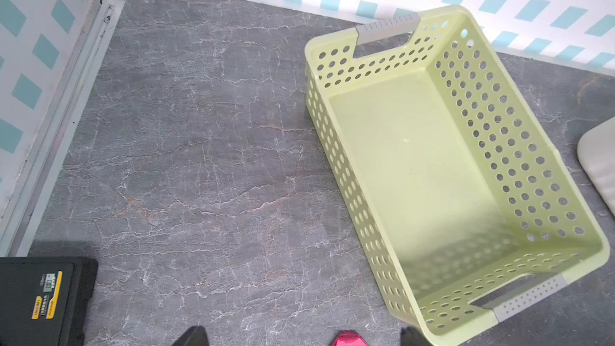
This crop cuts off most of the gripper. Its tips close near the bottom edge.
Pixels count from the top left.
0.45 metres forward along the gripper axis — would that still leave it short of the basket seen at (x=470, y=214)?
No

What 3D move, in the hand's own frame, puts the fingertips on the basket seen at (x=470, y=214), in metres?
0.216 metres to the right, 0.069 metres down, 0.212 metres forward

